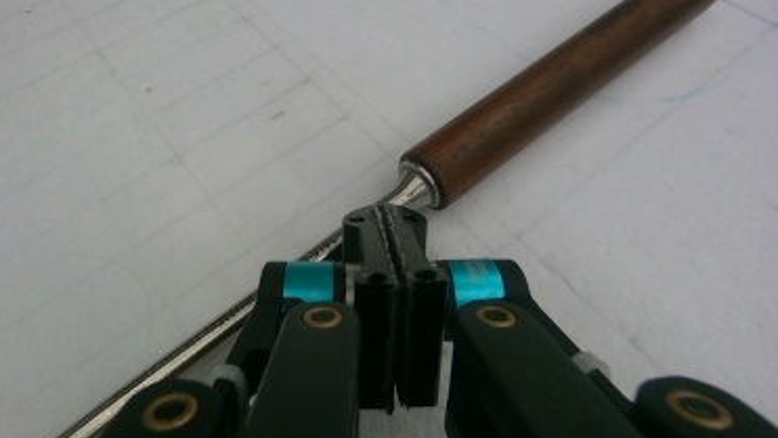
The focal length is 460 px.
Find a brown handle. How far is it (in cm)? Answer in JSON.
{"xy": [477, 141], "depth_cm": 11.5}
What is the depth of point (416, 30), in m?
0.155
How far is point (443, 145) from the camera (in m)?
0.113
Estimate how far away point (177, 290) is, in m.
0.112
